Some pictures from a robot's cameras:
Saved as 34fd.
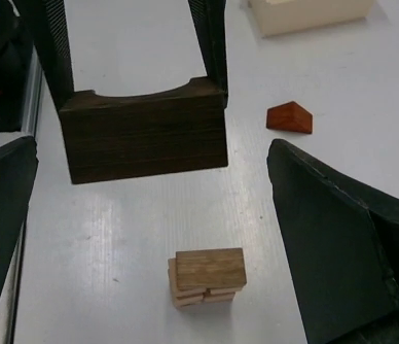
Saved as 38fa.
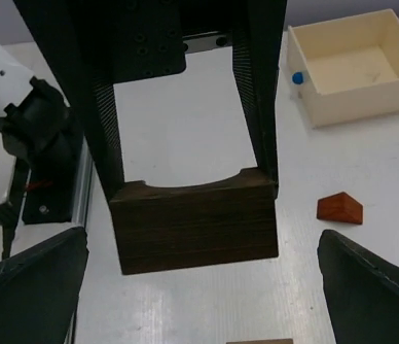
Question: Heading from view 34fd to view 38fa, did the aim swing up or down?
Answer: up

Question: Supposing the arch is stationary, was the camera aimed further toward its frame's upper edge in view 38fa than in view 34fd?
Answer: yes

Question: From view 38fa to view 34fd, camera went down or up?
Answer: down

